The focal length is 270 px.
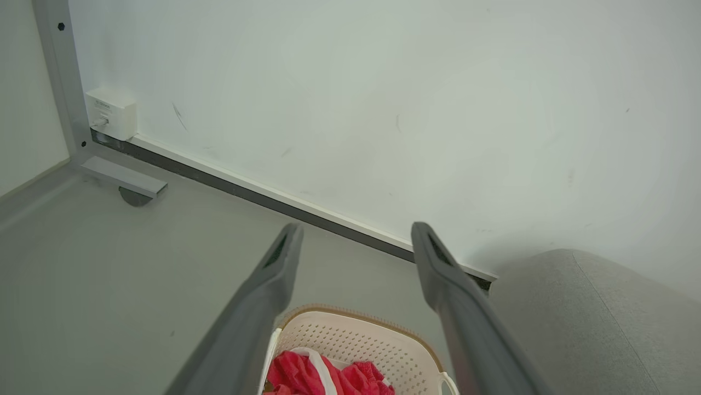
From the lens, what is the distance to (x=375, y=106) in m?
0.559

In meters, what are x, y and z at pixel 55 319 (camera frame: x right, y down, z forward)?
(-0.475, 0.176, 0.400)

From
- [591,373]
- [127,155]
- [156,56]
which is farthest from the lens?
[127,155]

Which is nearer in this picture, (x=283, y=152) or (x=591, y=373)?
(x=591, y=373)

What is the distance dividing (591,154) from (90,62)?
112.4 cm

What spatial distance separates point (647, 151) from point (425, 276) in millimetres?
789

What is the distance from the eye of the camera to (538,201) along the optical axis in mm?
655

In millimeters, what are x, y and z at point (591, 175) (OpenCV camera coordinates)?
(557, -78, 599)

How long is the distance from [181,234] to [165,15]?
17.44 inches

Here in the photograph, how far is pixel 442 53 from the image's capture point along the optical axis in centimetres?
48.8

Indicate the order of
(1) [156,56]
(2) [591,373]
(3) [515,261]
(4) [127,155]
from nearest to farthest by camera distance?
(2) [591,373] < (1) [156,56] < (4) [127,155] < (3) [515,261]

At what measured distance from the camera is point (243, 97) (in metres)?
0.576

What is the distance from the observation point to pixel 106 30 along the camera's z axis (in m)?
0.515

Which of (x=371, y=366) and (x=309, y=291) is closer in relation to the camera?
(x=371, y=366)

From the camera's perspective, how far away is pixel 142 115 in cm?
62.2

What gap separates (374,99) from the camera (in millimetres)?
551

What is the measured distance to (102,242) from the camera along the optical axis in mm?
511

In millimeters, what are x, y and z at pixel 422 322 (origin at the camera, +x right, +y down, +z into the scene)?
(186, 292, 688)

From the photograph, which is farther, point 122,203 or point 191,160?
point 191,160

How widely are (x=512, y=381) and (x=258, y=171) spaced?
2.308 feet

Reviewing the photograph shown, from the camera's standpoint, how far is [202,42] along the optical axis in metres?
0.517

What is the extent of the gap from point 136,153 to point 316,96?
1.646ft

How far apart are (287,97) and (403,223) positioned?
1.414 ft
